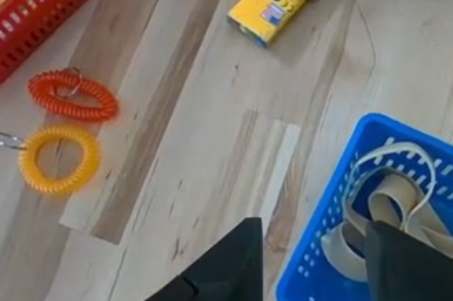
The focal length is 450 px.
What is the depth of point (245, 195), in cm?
29.2
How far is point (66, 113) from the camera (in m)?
0.304
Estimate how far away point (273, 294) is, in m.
0.276
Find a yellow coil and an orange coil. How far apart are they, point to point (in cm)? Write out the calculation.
Yellow coil: pixel (54, 134), depth ≈ 30.5 cm
Orange coil: pixel (54, 80), depth ≈ 31.1 cm
Offset across the image ≈ 3.8 cm
Depth offset = 31.1 - 30.5 = 0.6 cm
Total distance = √(offset across the image² + depth offset²) = √(3.8² + 0.6²) = 3.8 cm
